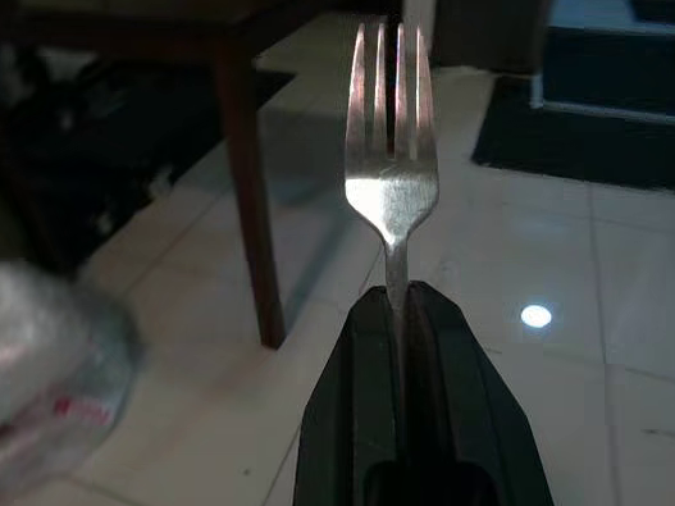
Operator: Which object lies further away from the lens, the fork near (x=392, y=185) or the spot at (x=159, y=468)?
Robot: The spot at (x=159, y=468)
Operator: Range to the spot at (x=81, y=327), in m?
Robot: 0.960 metres
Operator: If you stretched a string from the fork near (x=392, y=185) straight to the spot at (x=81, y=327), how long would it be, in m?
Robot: 0.980 metres
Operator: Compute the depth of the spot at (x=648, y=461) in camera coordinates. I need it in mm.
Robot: 900 millimetres
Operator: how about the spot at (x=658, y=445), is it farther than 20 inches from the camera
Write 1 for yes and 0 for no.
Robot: 1
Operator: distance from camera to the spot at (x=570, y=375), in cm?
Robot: 102.8 centimetres
